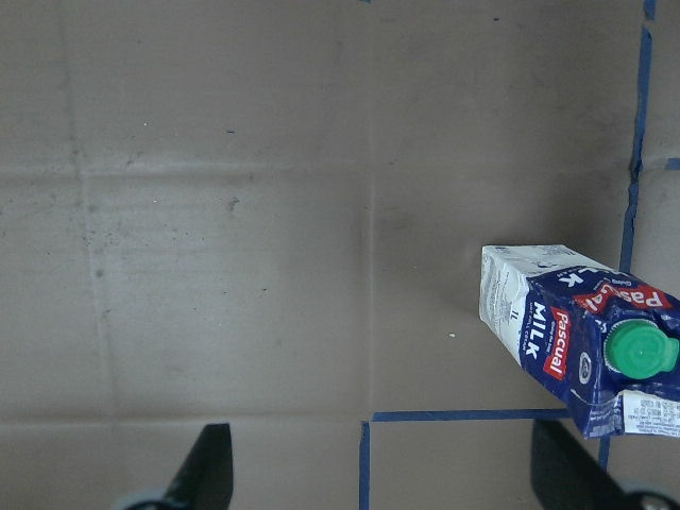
<question>In the actual world, point (x=653, y=455) is how far from point (x=505, y=125) (meters)? Format: JSON</question>
<answer>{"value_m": 0.359}</answer>
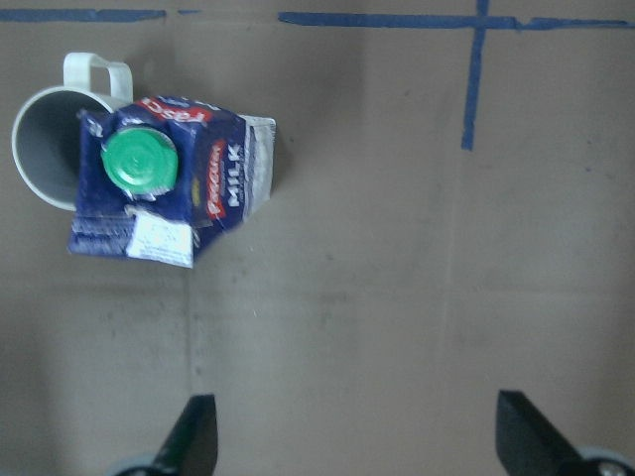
<question>In the actual world, point (x=386, y=294) is how far from point (x=257, y=227) (meters)? Format: JSON</question>
<answer>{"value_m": 0.135}</answer>
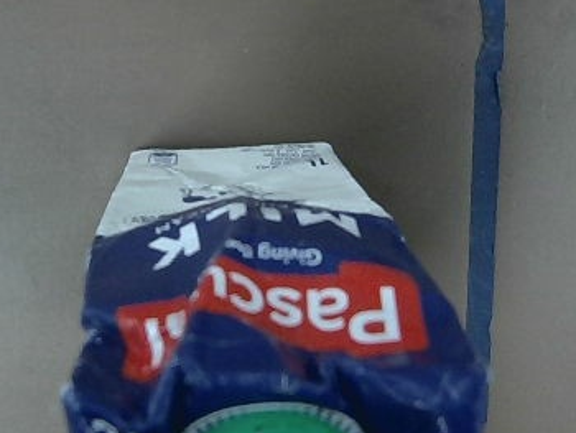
<question>In the actual world, point (x=222, y=262) is how far from point (x=250, y=302) (meters)? Format: JSON</question>
<answer>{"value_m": 0.012}</answer>
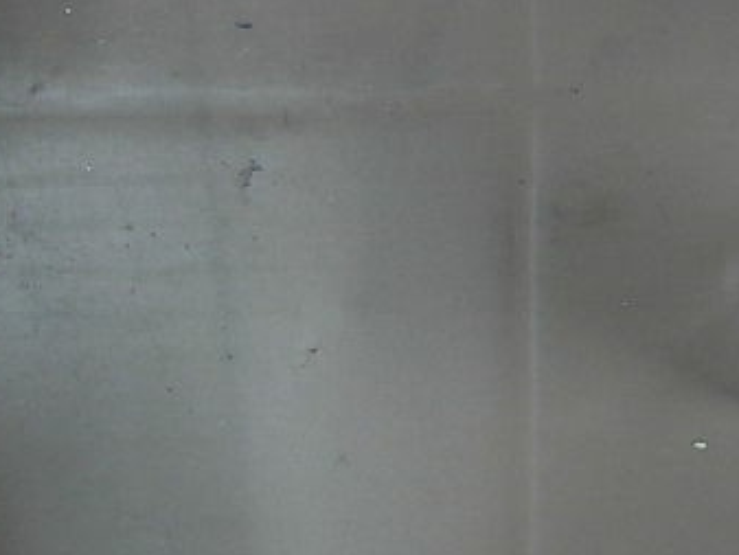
<question>In the actual world, point (x=319, y=139) is how far from point (x=266, y=202) (meters)? Format: JSON</question>
<answer>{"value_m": 0.036}</answer>
